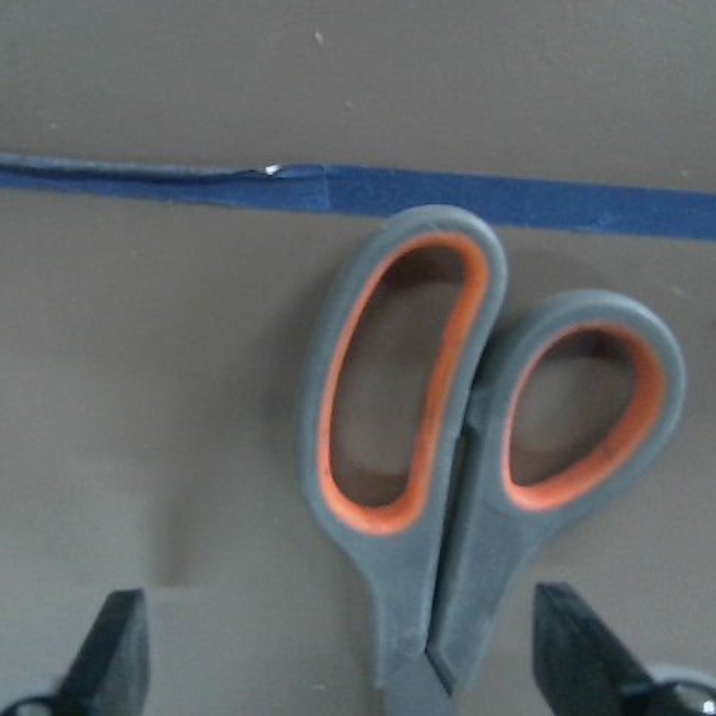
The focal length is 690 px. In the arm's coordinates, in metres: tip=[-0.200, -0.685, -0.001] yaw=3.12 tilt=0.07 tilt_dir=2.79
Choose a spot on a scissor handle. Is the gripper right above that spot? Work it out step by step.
Scissor handle: pixel (393, 540)
Spot straight below the gripper: (336, 609)
Error right in the image ≈ 0.013 m
Error up in the image ≈ 0.017 m
Image right, in the arm's axes = (cos(yaw), sin(yaw)) = (cos(3.12), sin(3.12)) = (-1.000, 0.022)
Image up, in the arm's axes = (-sin(yaw), cos(yaw)) = (-0.022, -1.000)
Move = error right * image right + error up * image up = 0.013 * (-1.000, 0.022) + 0.017 * (-0.022, -1.000) = (-0.013, -0.017) m
Goal = tip + move = (-0.200, -0.685) + (-0.013, -0.017) = (-0.213, -0.702) m
Distance to move = sqrt((-0.013)^2 + (-0.017)^2) = 0.021 m
Lined up (within 0.02 m)? 0.021 >= 0.02, so no
